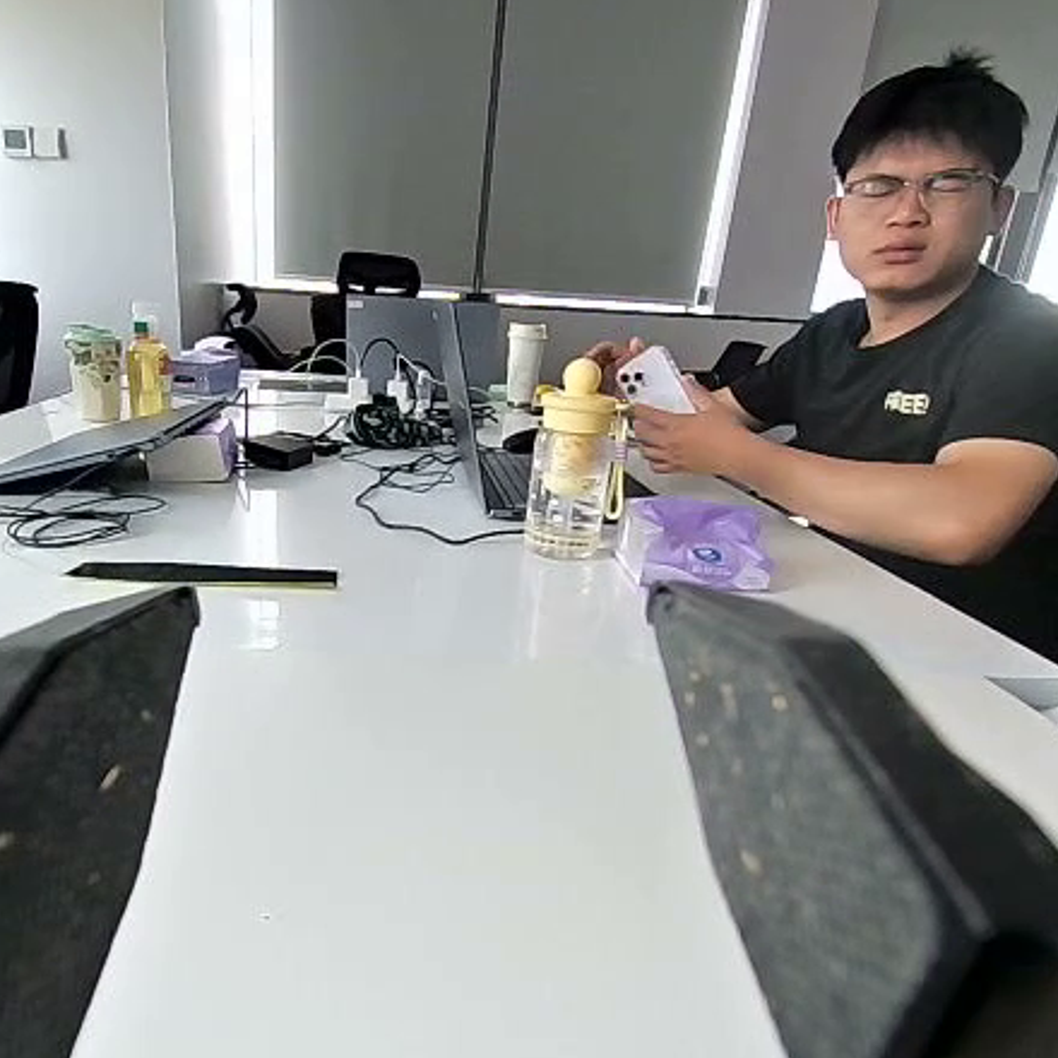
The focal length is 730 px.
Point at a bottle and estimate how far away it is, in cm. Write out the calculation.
Location: (575, 470)
Endpoints: (568, 556), (589, 362)
Apparent span = sqrt((589 - 568)**2 + (556 - 362)**2) = 195 px
Real span ~ 18.3 cm
Depth = focal length * real span / apparent span = 730 * 18.3 / 195 = 68.5 cm
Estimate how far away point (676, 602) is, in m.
0.093
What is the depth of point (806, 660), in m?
0.068
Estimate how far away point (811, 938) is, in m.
0.064
